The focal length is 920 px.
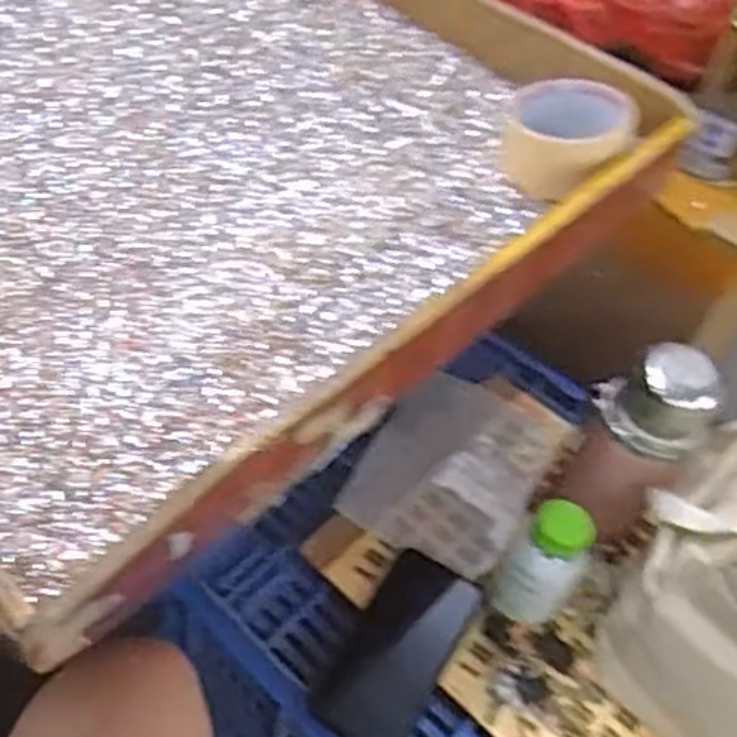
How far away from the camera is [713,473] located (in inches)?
31.46

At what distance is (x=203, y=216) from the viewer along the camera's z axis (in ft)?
2.206

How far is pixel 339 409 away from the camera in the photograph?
0.523m

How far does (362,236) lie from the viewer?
2.214 ft

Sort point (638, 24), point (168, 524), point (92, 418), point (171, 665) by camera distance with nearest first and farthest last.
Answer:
point (168, 524) → point (92, 418) → point (171, 665) → point (638, 24)

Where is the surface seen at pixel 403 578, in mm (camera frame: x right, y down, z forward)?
(24, 180, 832)

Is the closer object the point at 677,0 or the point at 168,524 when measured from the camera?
the point at 168,524

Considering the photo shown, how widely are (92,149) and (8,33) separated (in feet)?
0.672

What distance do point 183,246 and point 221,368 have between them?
0.130 meters

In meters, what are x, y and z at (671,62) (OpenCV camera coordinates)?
(0.312, -0.328, 1.023)

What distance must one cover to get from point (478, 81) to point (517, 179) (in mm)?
134

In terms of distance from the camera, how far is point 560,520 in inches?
29.69

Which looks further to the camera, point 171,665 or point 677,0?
point 677,0

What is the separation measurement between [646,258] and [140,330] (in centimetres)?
51.5

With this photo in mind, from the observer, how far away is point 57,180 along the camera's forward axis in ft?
2.205

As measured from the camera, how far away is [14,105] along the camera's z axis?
736mm

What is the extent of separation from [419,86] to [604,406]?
0.309 meters

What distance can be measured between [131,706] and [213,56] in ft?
1.830

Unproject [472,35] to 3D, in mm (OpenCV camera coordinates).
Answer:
(86, -292, 809)

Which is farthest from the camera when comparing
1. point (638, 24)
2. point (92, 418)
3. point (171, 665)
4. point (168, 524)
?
point (638, 24)

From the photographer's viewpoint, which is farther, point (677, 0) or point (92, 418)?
point (677, 0)

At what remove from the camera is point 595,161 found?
0.686m

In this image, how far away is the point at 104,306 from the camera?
60.3cm
